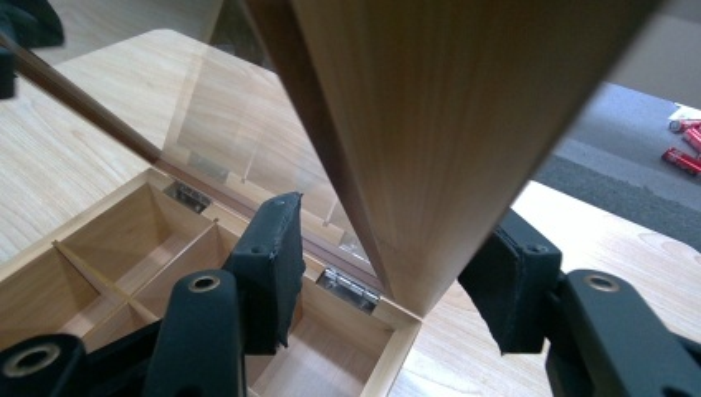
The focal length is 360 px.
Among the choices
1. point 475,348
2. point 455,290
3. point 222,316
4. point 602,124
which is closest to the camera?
point 222,316

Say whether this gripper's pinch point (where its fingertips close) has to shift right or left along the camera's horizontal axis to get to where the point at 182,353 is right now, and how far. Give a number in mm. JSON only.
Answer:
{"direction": "left", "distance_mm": 33}

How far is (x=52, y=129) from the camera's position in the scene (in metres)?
0.411

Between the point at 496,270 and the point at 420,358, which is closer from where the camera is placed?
the point at 496,270

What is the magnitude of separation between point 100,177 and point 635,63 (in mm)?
1574

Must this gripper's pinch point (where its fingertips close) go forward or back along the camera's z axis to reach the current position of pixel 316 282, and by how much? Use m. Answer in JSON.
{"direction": "forward", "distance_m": 0.108}

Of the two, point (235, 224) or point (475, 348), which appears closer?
point (235, 224)

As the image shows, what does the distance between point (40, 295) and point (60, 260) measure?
0.082 feet

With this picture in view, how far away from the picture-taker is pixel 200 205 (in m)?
0.255

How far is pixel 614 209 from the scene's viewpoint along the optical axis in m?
1.331

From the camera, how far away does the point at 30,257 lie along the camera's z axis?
0.712 feet

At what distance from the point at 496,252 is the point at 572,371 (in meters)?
0.025

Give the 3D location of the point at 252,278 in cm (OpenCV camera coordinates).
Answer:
(-1.9, 1.6, 7.0)

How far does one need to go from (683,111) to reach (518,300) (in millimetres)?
2471

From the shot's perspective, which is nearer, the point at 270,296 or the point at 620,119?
the point at 270,296

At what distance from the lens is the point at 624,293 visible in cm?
6.2

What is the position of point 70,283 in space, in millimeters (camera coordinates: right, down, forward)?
(-192, 59, 246)

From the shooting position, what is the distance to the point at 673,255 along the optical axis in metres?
0.346

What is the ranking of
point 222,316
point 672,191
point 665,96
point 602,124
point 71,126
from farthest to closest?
point 602,124, point 672,191, point 665,96, point 71,126, point 222,316

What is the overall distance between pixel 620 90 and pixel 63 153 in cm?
245.4

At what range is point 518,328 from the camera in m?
0.074

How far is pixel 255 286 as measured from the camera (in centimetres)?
7.1

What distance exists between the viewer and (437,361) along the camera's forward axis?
26.3 centimetres

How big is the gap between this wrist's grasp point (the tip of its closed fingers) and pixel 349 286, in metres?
0.117

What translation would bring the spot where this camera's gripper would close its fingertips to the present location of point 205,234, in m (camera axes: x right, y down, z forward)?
(-0.105, 0.017, 0.128)

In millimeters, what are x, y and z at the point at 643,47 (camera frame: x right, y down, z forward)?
(979, -503, 1188)

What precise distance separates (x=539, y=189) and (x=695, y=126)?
197.7 centimetres
